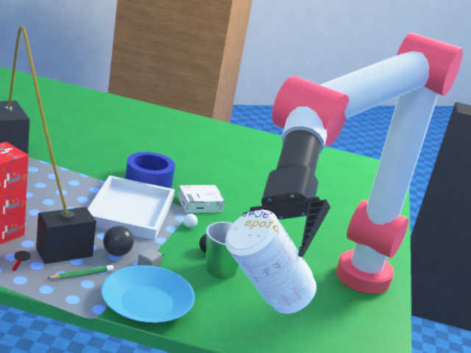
[request] Tell me the distance between the camera and the cup at pixel (218, 252). Measure in m. Answer in a sentence.
[reply] The camera is separated from the cup at pixel (218, 252) by 1.30 metres.
[request] Tell me the distance between the camera and the ball at pixel (118, 240). Measure in m. Answer in a sentence.
[reply] The camera is separated from the ball at pixel (118, 240) by 1.30 metres.
[request] Tell me the distance between the camera and the box at pixel (201, 198). Measure in m. Answer in a sentence.
[reply] The camera is separated from the box at pixel (201, 198) by 1.53 metres.
[request] Tell me the distance between the camera and the plate at pixel (148, 293). Measure in m. Answer in a sentence.
[reply] The camera is separated from the plate at pixel (148, 293) by 1.25 metres.
[request] Tell me the distance between the camera and the surface at (118, 284). Measure in m. Answer in a sentence.
[reply] The camera is separated from the surface at (118, 284) by 1.24 metres.
[request] Tell me the distance between the camera and the surface at (245, 182). Measure in m. Answer in a sentence.
[reply] The camera is separated from the surface at (245, 182) by 1.70 metres.
[request] So how far away from us is the surface at (390, 92) in this picture? Measure in m. Answer in a sentence.
[reply] From the lens, the surface at (390, 92) is about 1.14 metres away.
[request] Which one is more distant from the lens: the surface at (25, 180) or the surface at (6, 95)? Answer in a sentence.
[reply] Of the pair the surface at (25, 180) and the surface at (6, 95), the one farther out is the surface at (6, 95).
